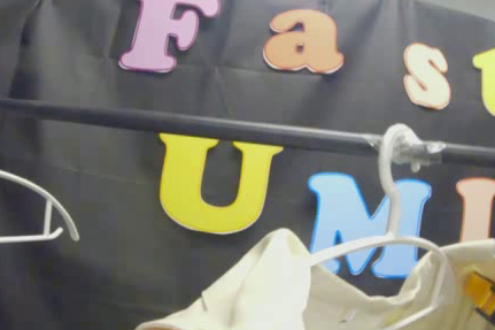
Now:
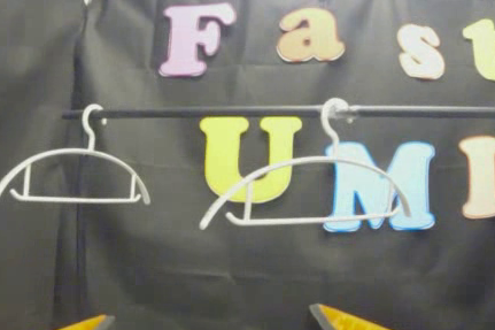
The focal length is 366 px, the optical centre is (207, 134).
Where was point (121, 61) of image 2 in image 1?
[76, 46]
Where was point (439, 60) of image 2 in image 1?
[445, 88]
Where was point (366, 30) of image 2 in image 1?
[370, 44]
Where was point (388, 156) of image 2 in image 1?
[380, 194]
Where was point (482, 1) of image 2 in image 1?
out of view
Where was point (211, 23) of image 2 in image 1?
[189, 13]
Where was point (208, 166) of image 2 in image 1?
[165, 183]
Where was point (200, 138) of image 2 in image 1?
[158, 149]
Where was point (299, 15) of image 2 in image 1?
[294, 17]
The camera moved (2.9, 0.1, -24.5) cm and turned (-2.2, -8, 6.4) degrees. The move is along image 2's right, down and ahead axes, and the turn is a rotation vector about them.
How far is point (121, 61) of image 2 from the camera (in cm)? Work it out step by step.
In image 1: (76, 46)
Lens distortion: too large to triangulate
Depth by eye: about 145.2 cm
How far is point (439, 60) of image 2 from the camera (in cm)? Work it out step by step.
In image 1: (445, 88)
Lens distortion: too large to triangulate
Depth by eye: about 107.1 cm
